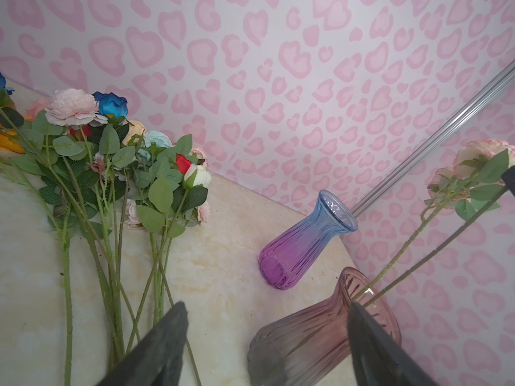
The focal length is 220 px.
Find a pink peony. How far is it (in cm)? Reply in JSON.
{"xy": [70, 108], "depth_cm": 33.2}
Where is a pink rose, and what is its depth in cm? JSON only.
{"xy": [489, 147], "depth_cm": 33.7}
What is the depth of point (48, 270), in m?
0.277
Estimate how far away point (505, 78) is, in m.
0.697
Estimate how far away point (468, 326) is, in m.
0.612
